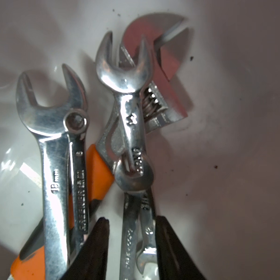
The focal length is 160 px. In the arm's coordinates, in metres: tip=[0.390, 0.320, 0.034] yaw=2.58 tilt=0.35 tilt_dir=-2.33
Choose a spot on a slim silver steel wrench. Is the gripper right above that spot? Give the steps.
Slim silver steel wrench: pixel (131, 232)
Spot straight below the gripper: (129, 217)
Gap right in the image ~ 0.002 m
Gap up in the image ~ -0.011 m
Image right, in the arm's axes = (cos(yaw), sin(yaw)) = (cos(2.58), sin(2.58)) = (-0.846, 0.533)
Image up, in the arm's axes = (-sin(yaw), cos(yaw)) = (-0.533, -0.846)
Move = gap right * image right + gap up * image up = 0.002 * (-0.846, 0.533) + (-0.011) * (-0.533, -0.846) = (0.004, 0.010) m
Target = tip + move = (0.390, 0.320) + (0.004, 0.010) = (0.394, 0.330) m
Length of the move = sqrt(0.004**2 + 0.010**2) = 0.011 m
Lined up (within 0.02 m)? 0.011 < 0.02, so yes
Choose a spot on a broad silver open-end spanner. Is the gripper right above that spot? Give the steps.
Broad silver open-end spanner: pixel (54, 169)
Spot straight below the gripper: (129, 217)
Gap right in the image ~ -0.043 m
Gap up in the image ~ 0.034 m
Image right, in the arm's axes = (cos(yaw), sin(yaw)) = (cos(2.58), sin(2.58)) = (-0.846, 0.533)
Image up, in the arm's axes = (-sin(yaw), cos(yaw)) = (-0.533, -0.846)
Move = gap right * image right + gap up * image up = -0.043 * (-0.846, 0.533) + 0.034 * (-0.533, -0.846) = (0.018, -0.052) m
Target = tip + move = (0.390, 0.320) + (0.018, -0.052) = (0.408, 0.268) m
Length of the move = sqrt(0.018**2 + (-0.052)**2) = 0.055 m
Lined up (within 0.02 m)? 0.055 >= 0.02, so no
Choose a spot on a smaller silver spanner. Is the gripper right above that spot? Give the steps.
Smaller silver spanner: pixel (147, 245)
Spot straight below the gripper: (129, 217)
Gap right in the image ~ 0.013 m
Gap up in the image ~ -0.020 m
Image right, in the arm's axes = (cos(yaw), sin(yaw)) = (cos(2.58), sin(2.58)) = (-0.846, 0.533)
Image up, in the arm's axes = (-sin(yaw), cos(yaw)) = (-0.533, -0.846)
Move = gap right * image right + gap up * image up = 0.013 * (-0.846, 0.533) + (-0.020) * (-0.533, -0.846) = (0.000, 0.024) m
Target = tip + move = (0.390, 0.320) + (0.000, 0.024) = (0.390, 0.344) m
Length of the move = sqrt(0.000**2 + 0.024**2) = 0.024 m
Lined up (within 0.02 m)? 0.024 >= 0.02, so no
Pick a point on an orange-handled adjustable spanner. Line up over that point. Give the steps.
Orange-handled adjustable spanner: pixel (166, 79)
Spot straight below the gripper: (129, 217)
Gap right in the image ~ 0.020 m
Gap up in the image ~ 0.082 m
Image right, in the arm's axes = (cos(yaw), sin(yaw)) = (cos(2.58), sin(2.58)) = (-0.846, 0.533)
Image up, in the arm's axes = (-sin(yaw), cos(yaw)) = (-0.533, -0.846)
Move = gap right * image right + gap up * image up = 0.020 * (-0.846, 0.533) + 0.082 * (-0.533, -0.846) = (-0.061, -0.059) m
Target = tip + move = (0.390, 0.320) + (-0.061, -0.059) = (0.329, 0.261) m
Length of the move = sqrt((-0.061)**2 + (-0.059)**2) = 0.085 m
Lined up before moving (within 0.02 m)? 0.085 >= 0.02, so no
